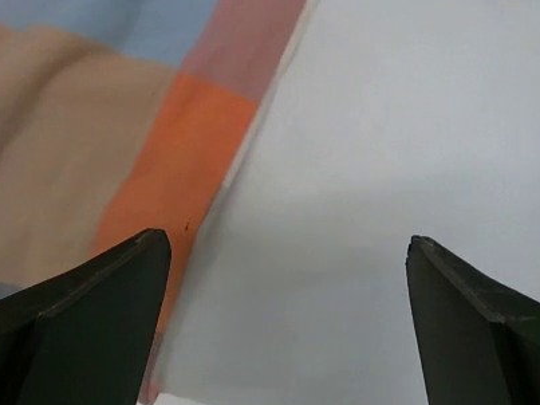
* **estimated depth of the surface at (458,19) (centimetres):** 25.8
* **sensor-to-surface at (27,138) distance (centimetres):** 21.6
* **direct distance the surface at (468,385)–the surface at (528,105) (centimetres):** 21.2
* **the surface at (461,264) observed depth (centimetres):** 11.4
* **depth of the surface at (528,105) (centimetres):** 26.2
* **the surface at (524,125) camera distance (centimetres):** 26.0
